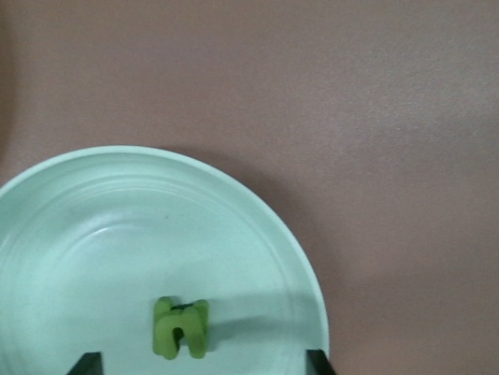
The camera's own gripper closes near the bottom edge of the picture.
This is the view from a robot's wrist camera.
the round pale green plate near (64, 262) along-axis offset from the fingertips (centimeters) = 4
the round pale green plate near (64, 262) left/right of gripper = left
